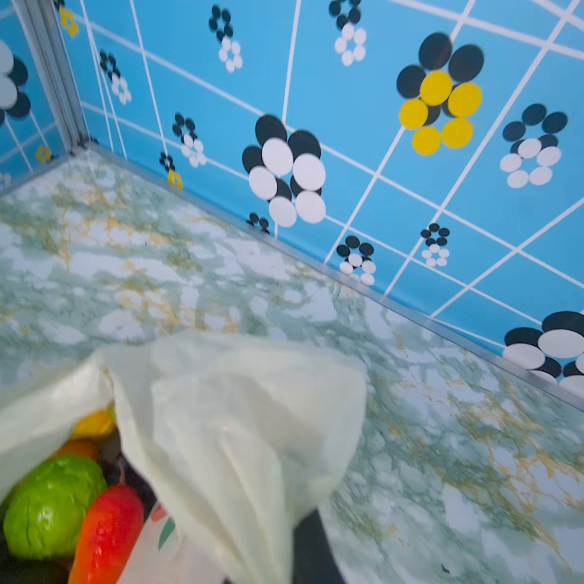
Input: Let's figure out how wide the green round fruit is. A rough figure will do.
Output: 2 in.
